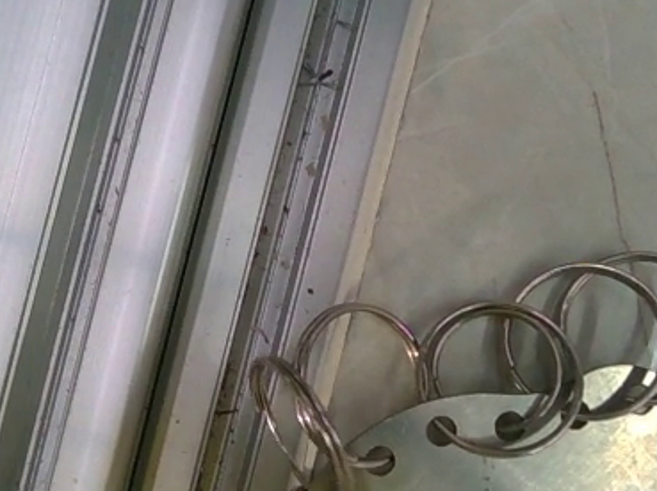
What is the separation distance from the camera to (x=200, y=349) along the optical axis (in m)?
0.10

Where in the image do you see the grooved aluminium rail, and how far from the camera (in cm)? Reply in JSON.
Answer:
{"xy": [63, 212], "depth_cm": 10.1}

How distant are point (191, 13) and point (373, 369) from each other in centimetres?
6.0

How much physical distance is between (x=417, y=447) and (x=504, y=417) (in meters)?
0.01

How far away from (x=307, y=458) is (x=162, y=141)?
5.2 centimetres

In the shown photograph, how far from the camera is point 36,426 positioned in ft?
0.32

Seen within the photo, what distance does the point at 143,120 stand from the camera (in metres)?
0.10

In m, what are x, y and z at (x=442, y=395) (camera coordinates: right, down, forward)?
(0.017, 0.022, 0.105)

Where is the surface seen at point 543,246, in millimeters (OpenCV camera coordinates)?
(32, 0, 109)

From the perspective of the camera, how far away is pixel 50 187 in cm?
10.1

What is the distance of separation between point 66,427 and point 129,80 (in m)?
0.05

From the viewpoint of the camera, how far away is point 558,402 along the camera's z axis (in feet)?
0.34

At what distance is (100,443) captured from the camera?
99mm

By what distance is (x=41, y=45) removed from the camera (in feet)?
0.33

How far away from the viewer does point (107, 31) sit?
4.07 inches
